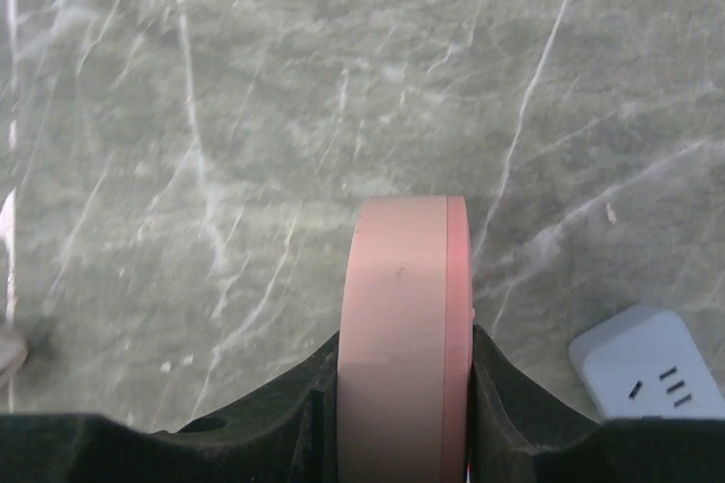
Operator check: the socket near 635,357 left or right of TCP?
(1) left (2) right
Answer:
(2)
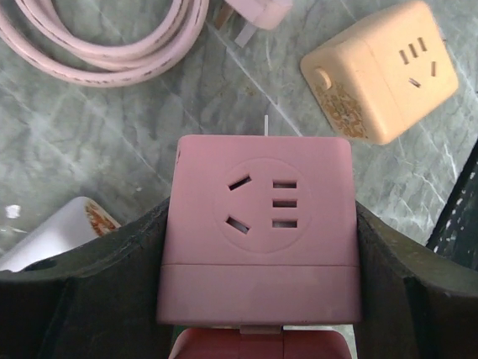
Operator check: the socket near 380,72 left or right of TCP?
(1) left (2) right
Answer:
(2)
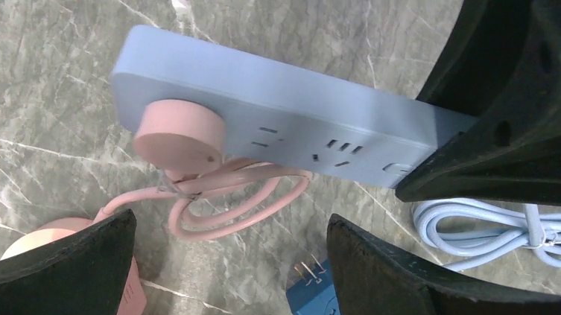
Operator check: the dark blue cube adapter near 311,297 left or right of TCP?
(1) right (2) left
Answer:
(1)
